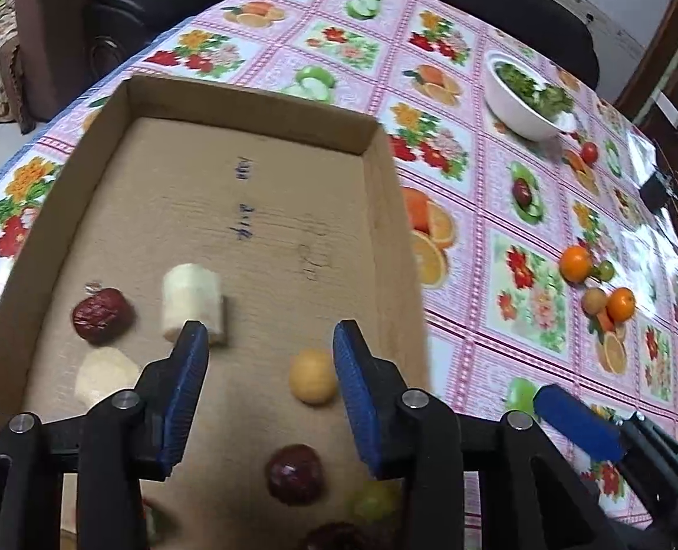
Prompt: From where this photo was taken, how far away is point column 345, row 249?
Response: 9.4 inches

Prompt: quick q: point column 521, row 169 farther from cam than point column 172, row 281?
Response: yes

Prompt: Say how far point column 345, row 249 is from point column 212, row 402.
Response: 5.0 inches

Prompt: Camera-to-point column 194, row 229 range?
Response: 8.2 inches

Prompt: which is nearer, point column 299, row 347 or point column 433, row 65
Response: point column 299, row 347

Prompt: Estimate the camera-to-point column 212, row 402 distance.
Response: 6.5 inches

